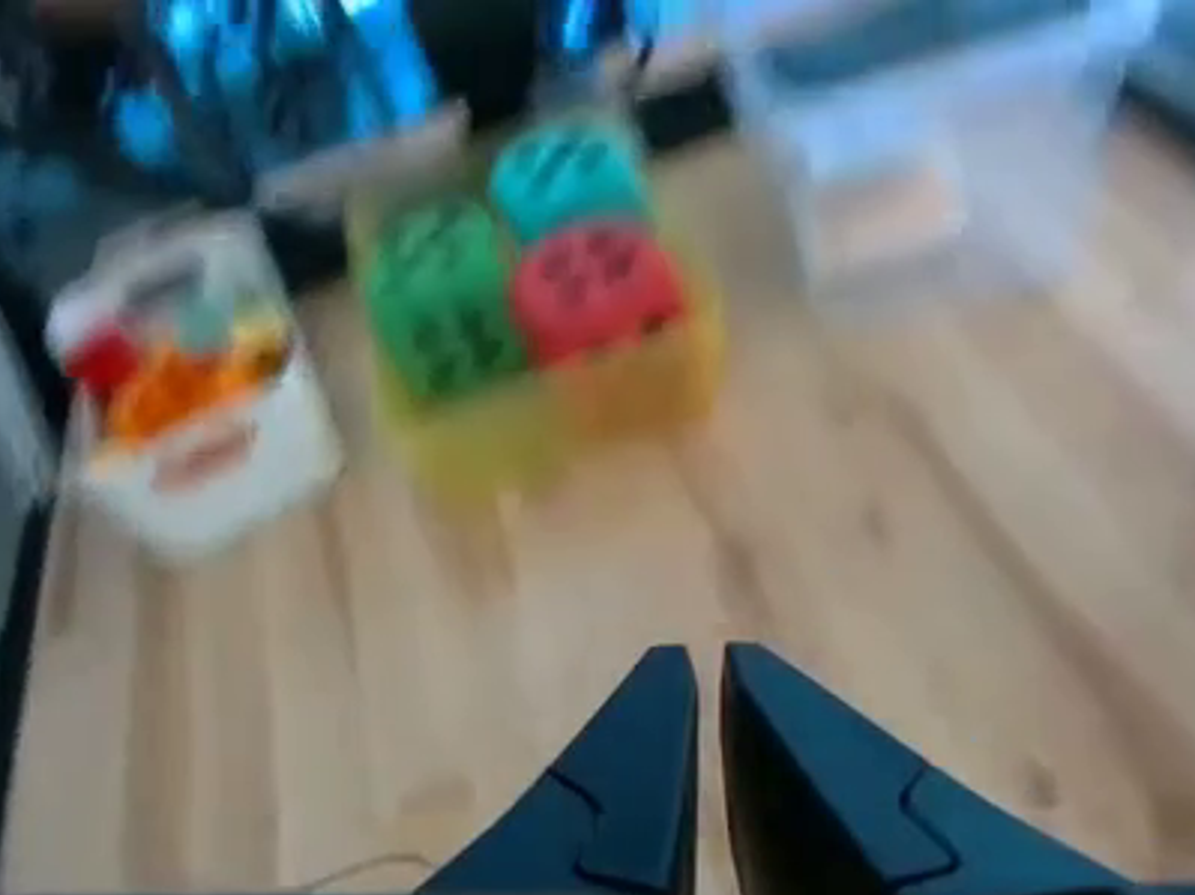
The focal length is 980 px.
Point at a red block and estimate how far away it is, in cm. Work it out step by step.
Pixel: (597, 282)
Edge pixels: (513, 313), (670, 261)
Apparent size = √((670 - 513)² + (313 - 261)²) = 165 px
Real size ≈ 8.3 cm
Distance from the camera = focal length · real size / apparent size = 980 · 8.3 / 165 = 49.3 cm
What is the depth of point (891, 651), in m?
0.417
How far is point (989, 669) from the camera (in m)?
0.402
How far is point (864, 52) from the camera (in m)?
0.685
